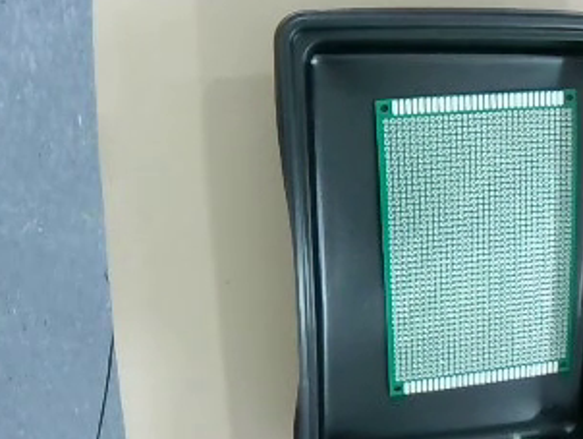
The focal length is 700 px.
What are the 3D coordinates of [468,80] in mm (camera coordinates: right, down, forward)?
(65, -52, 248)

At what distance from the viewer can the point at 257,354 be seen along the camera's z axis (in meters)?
0.272

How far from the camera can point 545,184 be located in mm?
261

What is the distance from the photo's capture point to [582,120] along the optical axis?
0.255 m

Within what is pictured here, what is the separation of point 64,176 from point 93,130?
9.2 centimetres

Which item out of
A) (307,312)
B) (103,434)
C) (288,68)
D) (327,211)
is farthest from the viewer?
(103,434)

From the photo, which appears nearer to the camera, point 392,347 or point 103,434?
point 392,347

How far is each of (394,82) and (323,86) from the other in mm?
26

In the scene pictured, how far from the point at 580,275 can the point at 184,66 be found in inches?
6.99

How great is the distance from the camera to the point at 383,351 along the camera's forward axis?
0.895ft

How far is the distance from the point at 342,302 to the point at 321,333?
1.6cm

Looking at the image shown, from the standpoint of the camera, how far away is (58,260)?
114.2 centimetres

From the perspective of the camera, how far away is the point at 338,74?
24.6 centimetres

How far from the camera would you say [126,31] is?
0.784 feet

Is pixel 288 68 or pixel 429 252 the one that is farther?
pixel 429 252

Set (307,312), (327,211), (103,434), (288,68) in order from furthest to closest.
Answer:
(103,434)
(327,211)
(307,312)
(288,68)

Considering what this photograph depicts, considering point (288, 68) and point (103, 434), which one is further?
point (103, 434)

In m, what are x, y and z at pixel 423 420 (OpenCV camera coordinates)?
(0.056, 0.084, 0.282)

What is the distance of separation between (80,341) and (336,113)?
1.040m

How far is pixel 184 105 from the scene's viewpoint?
0.810 ft

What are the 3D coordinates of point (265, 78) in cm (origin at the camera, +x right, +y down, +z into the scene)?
(-0.9, -5.1, 24.7)

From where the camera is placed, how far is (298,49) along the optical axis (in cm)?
21.4

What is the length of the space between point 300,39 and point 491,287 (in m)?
0.127
